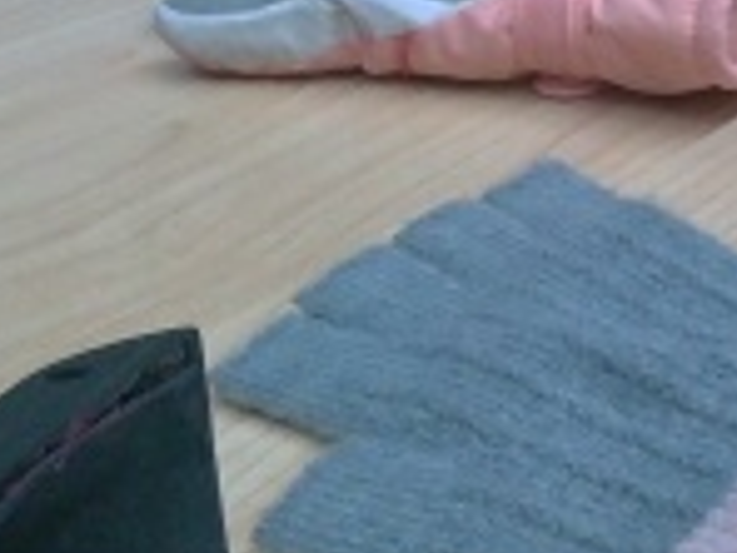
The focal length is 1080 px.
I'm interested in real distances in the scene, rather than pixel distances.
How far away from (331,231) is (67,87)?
0.139m

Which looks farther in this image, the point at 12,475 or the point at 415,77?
the point at 415,77

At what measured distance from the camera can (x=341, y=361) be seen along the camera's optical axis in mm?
211

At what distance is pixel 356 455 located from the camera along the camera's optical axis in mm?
189

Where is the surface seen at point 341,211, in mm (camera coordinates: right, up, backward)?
(-6, 16, -277)

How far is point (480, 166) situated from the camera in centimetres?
28.8

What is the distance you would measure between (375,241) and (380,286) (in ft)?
0.118

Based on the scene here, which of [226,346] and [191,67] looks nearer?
[226,346]

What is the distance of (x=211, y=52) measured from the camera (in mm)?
349

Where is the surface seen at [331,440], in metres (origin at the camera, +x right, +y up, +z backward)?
(-0.006, -0.030, -0.202)

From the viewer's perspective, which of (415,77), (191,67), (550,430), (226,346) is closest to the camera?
(550,430)

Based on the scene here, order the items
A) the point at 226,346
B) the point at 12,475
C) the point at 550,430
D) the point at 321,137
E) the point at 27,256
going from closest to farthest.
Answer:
the point at 12,475 < the point at 550,430 < the point at 226,346 < the point at 27,256 < the point at 321,137

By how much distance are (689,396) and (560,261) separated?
0.052 meters

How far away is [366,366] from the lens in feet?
0.681

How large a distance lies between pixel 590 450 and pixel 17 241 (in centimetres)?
16.7

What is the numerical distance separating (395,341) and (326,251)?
56 mm

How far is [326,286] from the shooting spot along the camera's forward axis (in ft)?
0.758

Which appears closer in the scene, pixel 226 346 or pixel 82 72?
pixel 226 346

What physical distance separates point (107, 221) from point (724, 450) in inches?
6.97

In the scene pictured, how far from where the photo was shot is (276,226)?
0.901 ft

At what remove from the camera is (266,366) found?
0.710 ft

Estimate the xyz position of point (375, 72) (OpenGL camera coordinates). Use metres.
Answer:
(0.004, 0.061, -0.340)

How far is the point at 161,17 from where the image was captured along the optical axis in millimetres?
355
